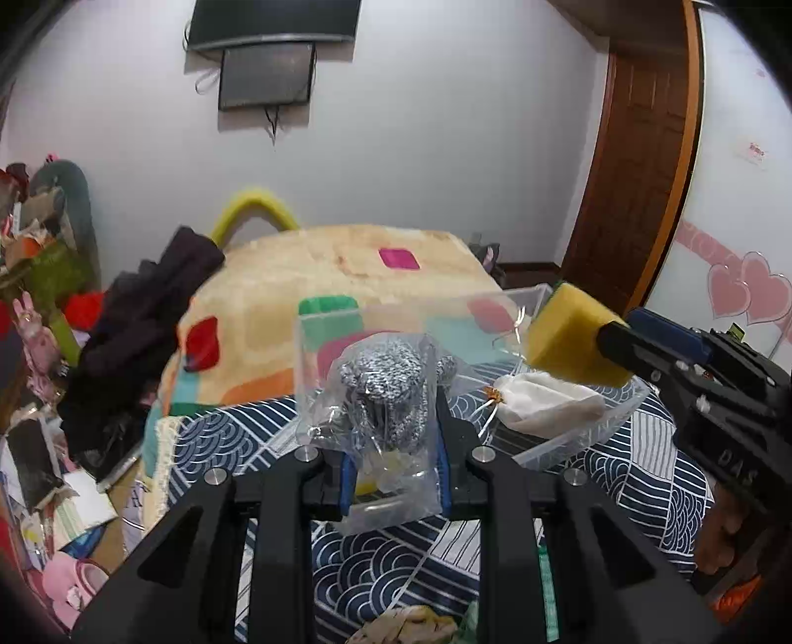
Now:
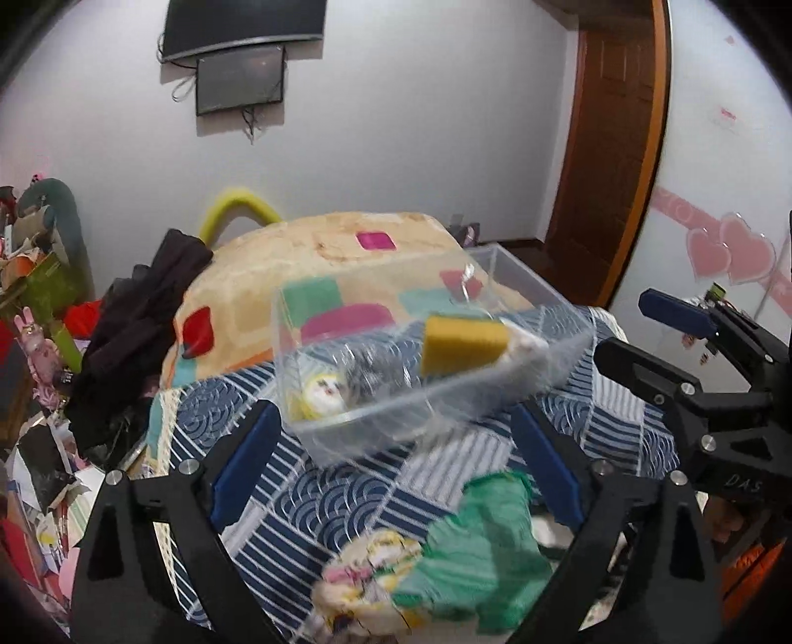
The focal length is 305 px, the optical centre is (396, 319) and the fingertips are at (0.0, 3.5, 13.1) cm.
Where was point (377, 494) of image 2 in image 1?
[406, 564]
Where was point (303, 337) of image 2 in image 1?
[321, 365]
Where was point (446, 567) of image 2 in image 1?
out of view
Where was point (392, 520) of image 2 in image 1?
[422, 593]
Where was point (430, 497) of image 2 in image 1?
[463, 567]
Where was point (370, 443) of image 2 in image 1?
[400, 512]
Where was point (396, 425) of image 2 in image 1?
[432, 494]
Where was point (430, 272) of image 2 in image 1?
[458, 300]
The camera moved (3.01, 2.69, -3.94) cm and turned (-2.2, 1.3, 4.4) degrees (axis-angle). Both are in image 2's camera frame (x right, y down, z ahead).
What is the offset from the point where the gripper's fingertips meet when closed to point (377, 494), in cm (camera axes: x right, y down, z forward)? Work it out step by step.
In image 1: (406, 564)
Lens distortion: too large to triangulate
Estimated depth ≈ 20.2 cm
Right of the camera ≈ -1.4 cm
Down from the camera ≈ 13.1 cm
From the fingertips = (right, down, depth) − fingertips = (-1.4, 13.1, 20.2) − (0.0, 3.5, 13.1) = (-1.4, 9.6, 7.1) cm
Between the fingers? no
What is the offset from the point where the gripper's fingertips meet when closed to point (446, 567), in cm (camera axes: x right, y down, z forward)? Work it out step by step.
In image 1: out of view, so can't triangulate
Estimated depth ≈ 11.8 cm
Right of the camera ≈ 2.6 cm
Down from the camera ≈ 12.9 cm
From the fingertips = (right, down, depth) − fingertips = (2.6, 12.9, 11.8) − (0.0, 3.5, 13.1) = (2.6, 9.4, -1.3) cm
Between the fingers? no
